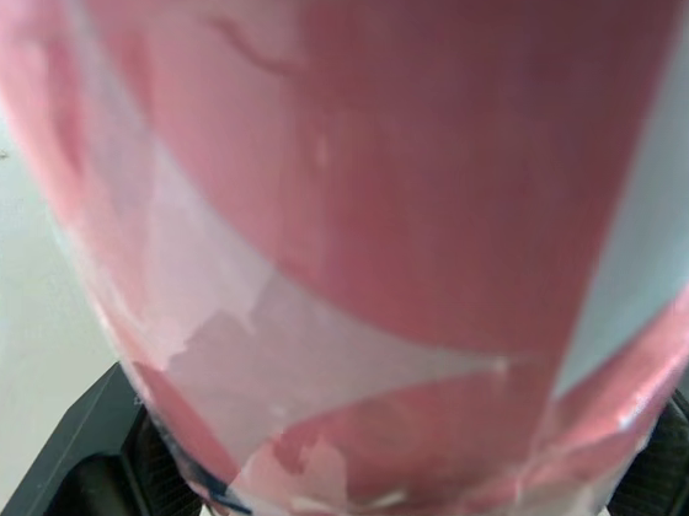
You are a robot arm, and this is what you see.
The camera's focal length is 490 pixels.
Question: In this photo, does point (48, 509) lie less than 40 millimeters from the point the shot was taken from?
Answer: no

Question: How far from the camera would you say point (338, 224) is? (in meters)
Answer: 0.051 meters

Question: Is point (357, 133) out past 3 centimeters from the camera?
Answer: yes

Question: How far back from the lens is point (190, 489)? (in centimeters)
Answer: 7.4 centimeters

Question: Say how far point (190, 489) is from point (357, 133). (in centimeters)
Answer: 6.0 centimeters

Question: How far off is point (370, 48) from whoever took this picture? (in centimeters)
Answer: 4.9 centimeters

